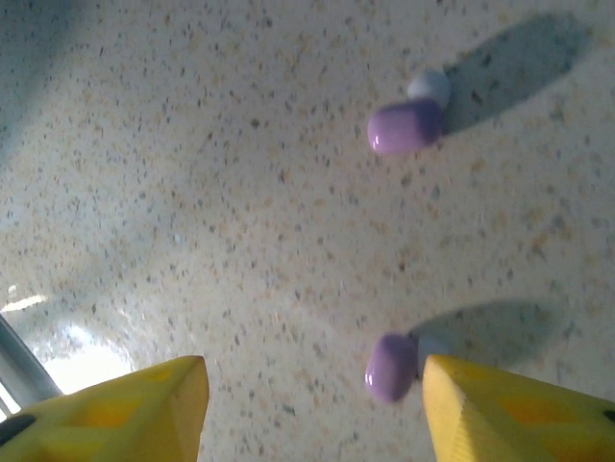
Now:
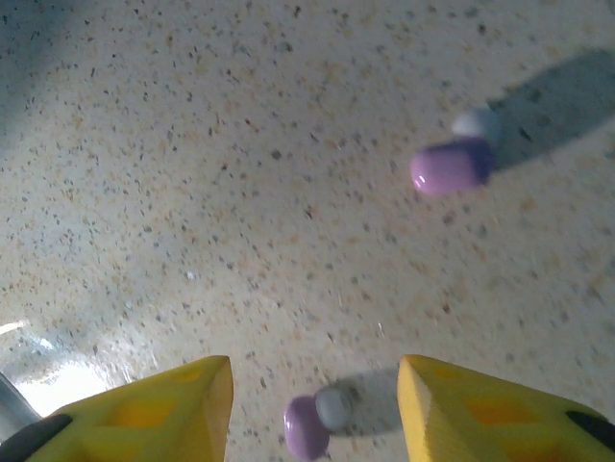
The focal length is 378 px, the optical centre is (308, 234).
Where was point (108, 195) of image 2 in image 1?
[110, 165]
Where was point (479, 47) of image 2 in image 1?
[436, 16]
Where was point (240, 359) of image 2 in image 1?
[218, 317]
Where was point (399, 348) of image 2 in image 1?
[358, 307]
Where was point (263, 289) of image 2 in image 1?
[240, 250]
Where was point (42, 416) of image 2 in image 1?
[47, 371]
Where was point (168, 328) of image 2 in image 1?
[156, 288]
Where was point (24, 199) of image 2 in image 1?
[39, 170]
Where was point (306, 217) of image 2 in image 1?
[279, 181]
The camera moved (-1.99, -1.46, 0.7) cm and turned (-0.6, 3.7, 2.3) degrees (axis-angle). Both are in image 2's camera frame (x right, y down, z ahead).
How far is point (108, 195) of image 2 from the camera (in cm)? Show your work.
In image 1: (110, 165)
Lens distortion: small
Corrected for the turn = (110, 165) rotated by (0.6, -3.7, -2.3) degrees = (74, 167)
Shift in x = 74 - 108 = -34 px
Pixels from centre = 74 - 308 = -234 px
Depth = (focal length * move right - pixels from centre * move ahead) / shift = (378 * (-1.99) - (-234) * 0.7) / (-34) = (-752.22 - (-163.8)) / (-34) = -588.42 / (-34) = 17.3 cm
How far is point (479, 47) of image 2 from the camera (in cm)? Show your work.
In image 1: (436, 16)
Lens distortion: small
Corrected for the turn = (436, 16) rotated by (0.6, -3.7, -2.3) degrees = (401, 10)
Shift in x = 401 - 479 = -78 px
Pixels from centre = 401 - 308 = 93 px
Depth = (focal length * move right - pixels from centre * move ahead) / shift = (378 * (-1.99) - 93 * 0.7) / (-78) = (-752.22 - 65.1) / (-78) = -817.32 / (-78) = 10.5 cm
